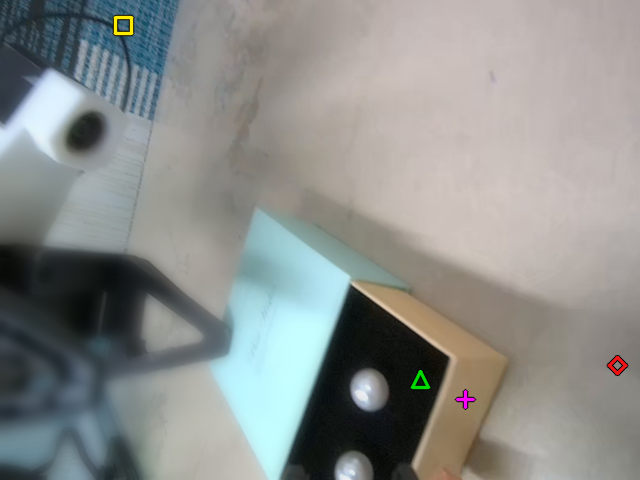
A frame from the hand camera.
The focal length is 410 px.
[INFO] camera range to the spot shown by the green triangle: 132 millimetres
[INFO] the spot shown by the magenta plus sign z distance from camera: 125 millimetres
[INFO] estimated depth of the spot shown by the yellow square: 652 millimetres
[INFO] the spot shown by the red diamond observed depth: 110 millimetres
